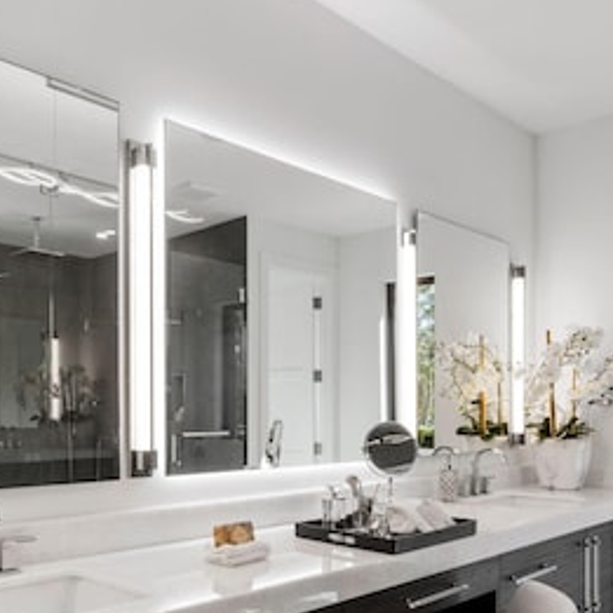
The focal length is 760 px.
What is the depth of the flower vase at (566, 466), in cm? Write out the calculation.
Edge pixels: (532, 460), (591, 460)
Actual size ≈ 28.6 cm
Apparent size = 591 - 532 = 59 px
Depth = focal length × actual size / apparent size = 760 × 28.6 / 59 = 368.4 cm
